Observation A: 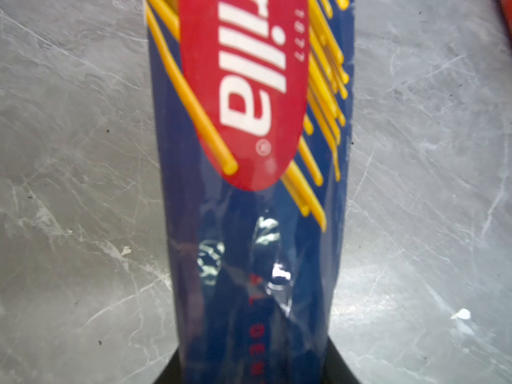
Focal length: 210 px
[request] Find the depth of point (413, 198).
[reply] The camera sees point (413, 198) at a depth of 6.2 in.
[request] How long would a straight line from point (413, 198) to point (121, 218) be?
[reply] The distance separating point (413, 198) and point (121, 218) is roughly 8.6 in.
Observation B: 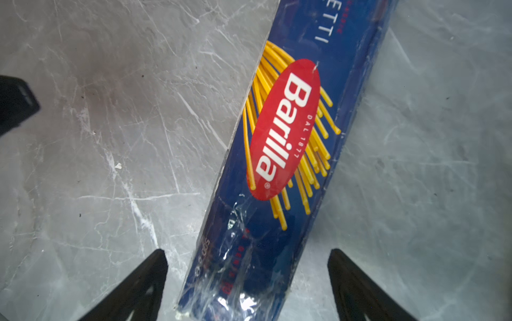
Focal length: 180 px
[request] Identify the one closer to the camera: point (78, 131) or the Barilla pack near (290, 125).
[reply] Depth-wise, of point (78, 131) and the Barilla pack near (290, 125), the nearer is the Barilla pack near (290, 125).
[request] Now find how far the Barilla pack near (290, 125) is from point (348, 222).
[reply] Between point (348, 222) and the Barilla pack near (290, 125), the distance is 3.4 in.
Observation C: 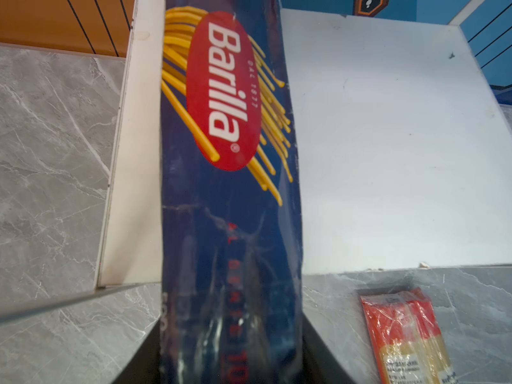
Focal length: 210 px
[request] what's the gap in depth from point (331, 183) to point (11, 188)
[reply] Point (11, 188) is more remote from the camera than point (331, 183) by 3.6 in.
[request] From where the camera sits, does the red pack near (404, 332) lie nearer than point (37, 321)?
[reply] No.
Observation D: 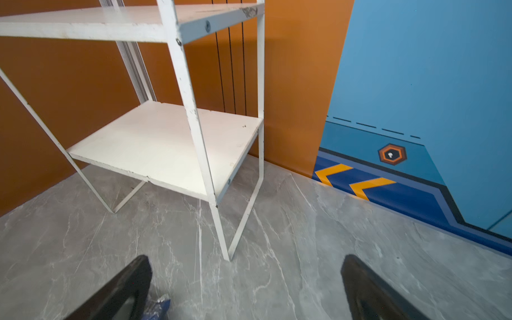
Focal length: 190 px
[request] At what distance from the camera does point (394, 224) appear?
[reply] The estimated depth of point (394, 224) from the camera is 15.5 in.
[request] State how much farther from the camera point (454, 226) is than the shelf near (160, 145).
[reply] The depth gap between the shelf near (160, 145) and the farther point (454, 226) is 3.1 in.
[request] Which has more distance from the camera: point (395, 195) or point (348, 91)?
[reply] Of point (348, 91) and point (395, 195), the one with the larger depth is point (395, 195).
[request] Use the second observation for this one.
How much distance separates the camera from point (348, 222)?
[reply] Point (348, 222) lies at roughly 5.3 in from the camera.
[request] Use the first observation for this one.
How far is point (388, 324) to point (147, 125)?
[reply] The distance of point (388, 324) from point (147, 125) is about 8.9 in.
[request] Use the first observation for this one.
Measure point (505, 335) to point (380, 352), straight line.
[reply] The actual distance between point (505, 335) and point (380, 352) is close to 3.5 in.
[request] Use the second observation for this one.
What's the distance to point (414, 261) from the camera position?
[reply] The depth of point (414, 261) is 4.9 in.
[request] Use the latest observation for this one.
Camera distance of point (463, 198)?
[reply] The estimated depth of point (463, 198) from the camera is 14.2 in.
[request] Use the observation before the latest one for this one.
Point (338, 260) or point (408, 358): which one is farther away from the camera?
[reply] Of point (338, 260) and point (408, 358), the camera is farther from point (408, 358).
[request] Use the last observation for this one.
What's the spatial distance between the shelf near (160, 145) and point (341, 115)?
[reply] A string stretched from the shelf near (160, 145) to point (341, 115) would measure 13.7 in.
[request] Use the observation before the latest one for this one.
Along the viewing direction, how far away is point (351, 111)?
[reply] Measured from the camera, point (351, 111) is 6.4 in away.
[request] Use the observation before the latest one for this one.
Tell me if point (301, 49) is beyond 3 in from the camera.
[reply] Yes.
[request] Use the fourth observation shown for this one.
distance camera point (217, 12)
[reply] Measured from the camera, point (217, 12) is 6.7 in away.
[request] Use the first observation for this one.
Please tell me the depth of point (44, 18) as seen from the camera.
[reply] The camera's distance to point (44, 18) comes out to 6.8 in.
